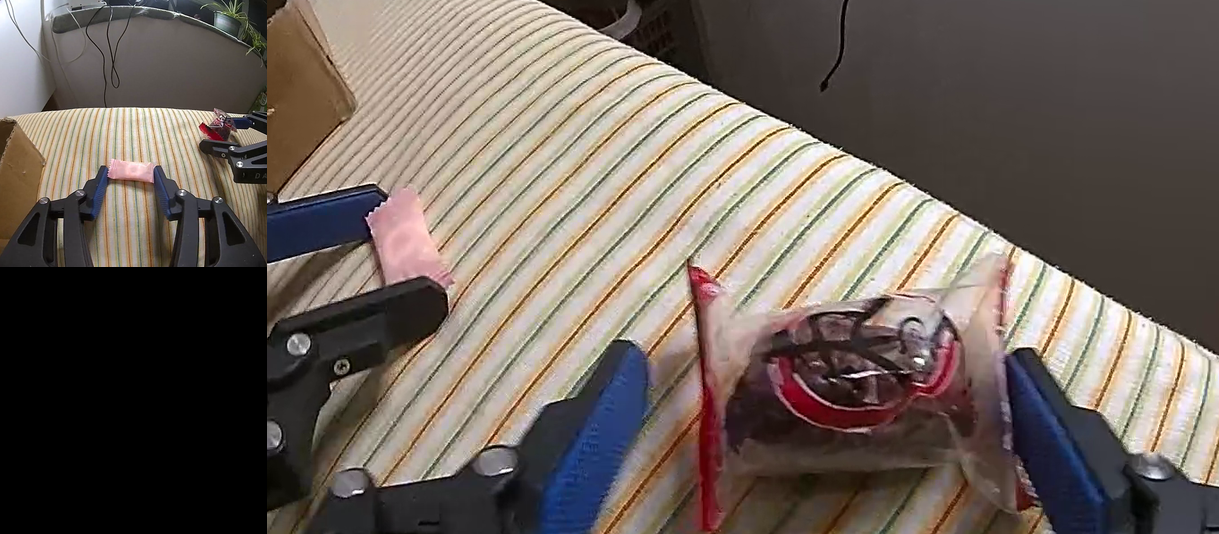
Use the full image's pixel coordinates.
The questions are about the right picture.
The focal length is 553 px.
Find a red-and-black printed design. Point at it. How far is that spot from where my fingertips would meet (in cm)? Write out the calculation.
Where the fingertips would meet: pixel (821, 359), depth ≈ 12.9 cm
Red-and-black printed design: pixel (850, 385), depth ≈ 8.7 cm
Forward = object depth − fingertip depth = 8.7 − 12.9 = -4.2 cm
Right of the fingertips ≈ 0.4 cm
Down from the fingertips ≈ -0.7 cm
Straight-line distance = √(forward² + right² + down²) = √((-4.2)² + 0.4² + (-0.7)²) = 4.3 cm
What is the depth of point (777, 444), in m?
0.089
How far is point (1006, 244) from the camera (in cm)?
14.2
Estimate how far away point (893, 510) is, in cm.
10.3
